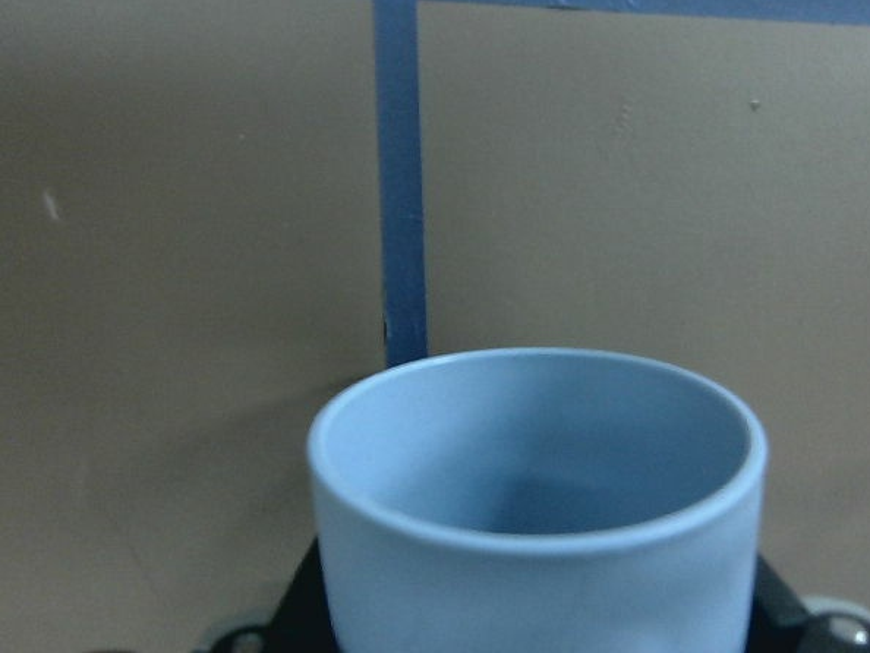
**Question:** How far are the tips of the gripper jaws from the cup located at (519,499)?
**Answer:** Close to 0.7 inches.

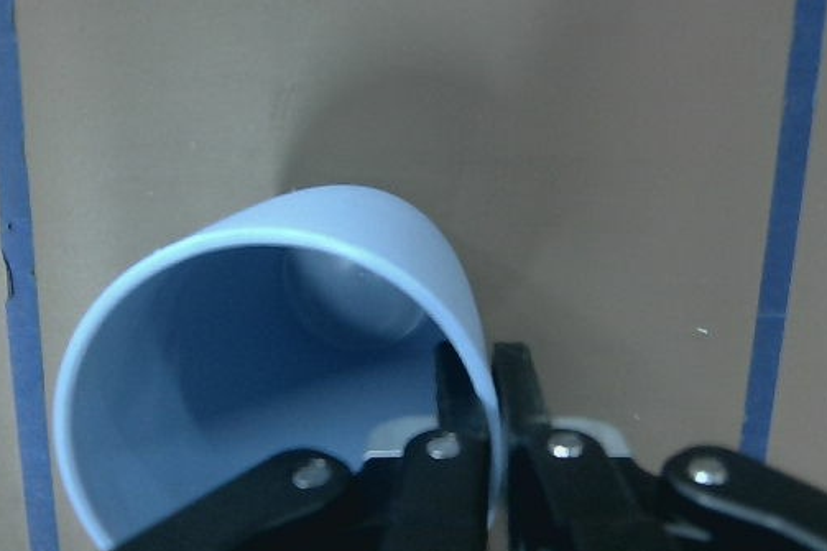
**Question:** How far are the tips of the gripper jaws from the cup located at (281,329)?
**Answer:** Close to 3.4 inches.

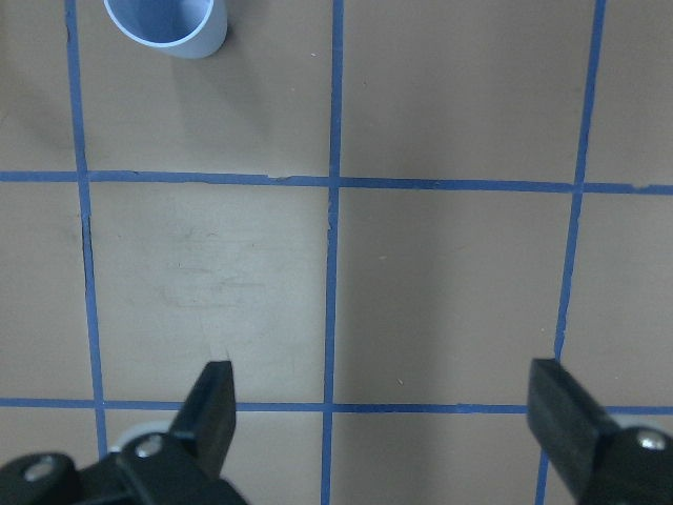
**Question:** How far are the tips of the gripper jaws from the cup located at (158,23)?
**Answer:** Close to 15.3 inches.

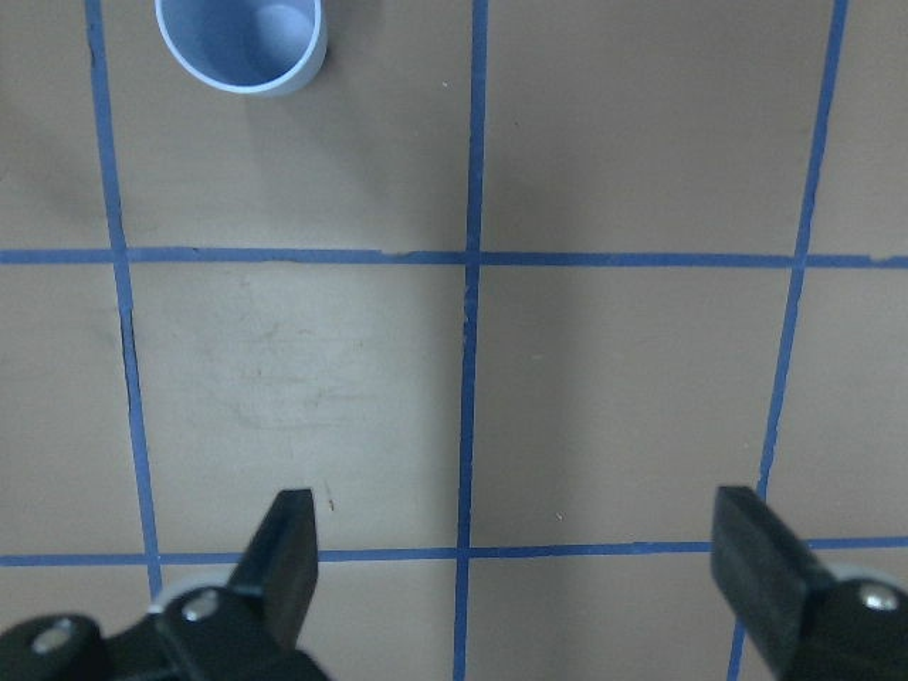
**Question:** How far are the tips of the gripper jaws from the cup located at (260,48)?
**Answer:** Close to 14.5 inches.

